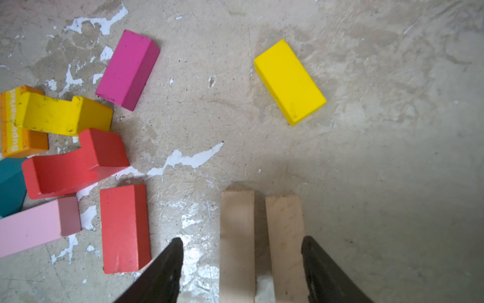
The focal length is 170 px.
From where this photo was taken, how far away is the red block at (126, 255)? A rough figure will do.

13 cm.

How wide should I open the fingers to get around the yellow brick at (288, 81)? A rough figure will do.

3 cm.

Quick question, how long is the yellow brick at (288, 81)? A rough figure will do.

6 cm.

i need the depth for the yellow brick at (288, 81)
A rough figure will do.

13 cm.

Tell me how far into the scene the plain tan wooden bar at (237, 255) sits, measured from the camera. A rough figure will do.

11 cm.

